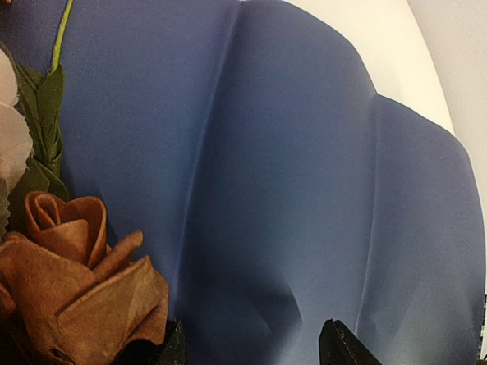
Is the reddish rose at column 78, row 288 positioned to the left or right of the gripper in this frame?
left

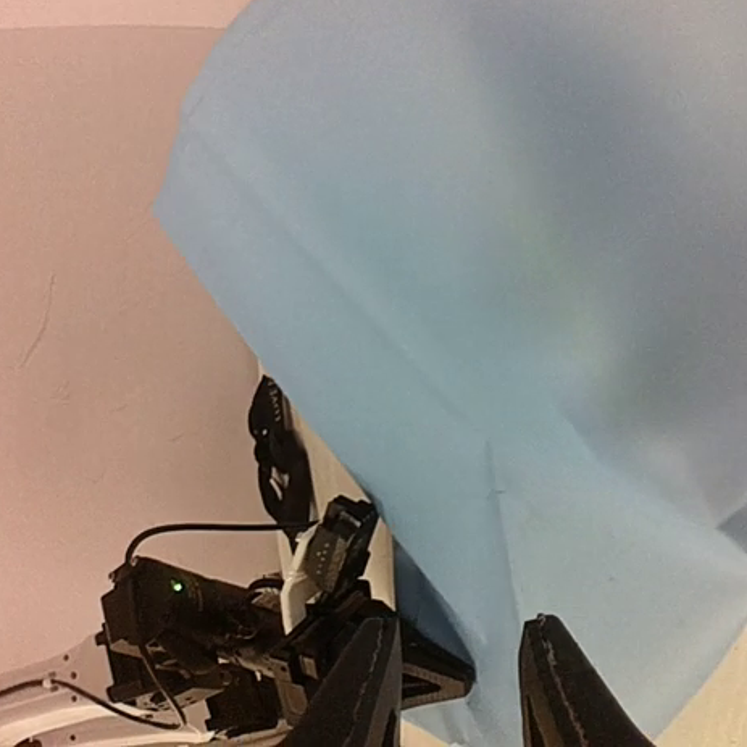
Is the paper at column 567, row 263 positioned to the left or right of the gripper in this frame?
right

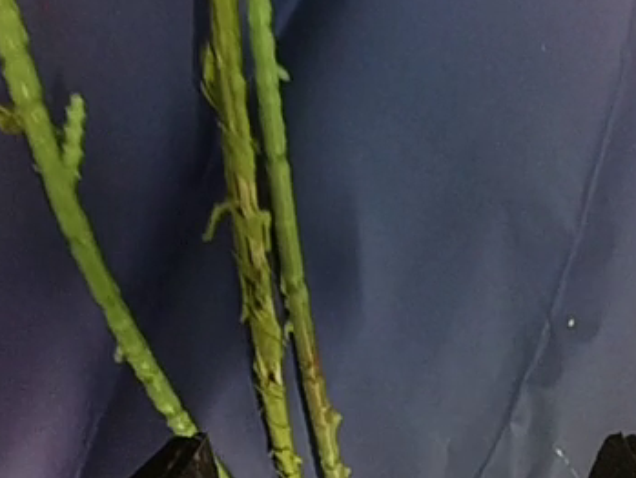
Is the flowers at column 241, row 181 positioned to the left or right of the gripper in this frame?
left

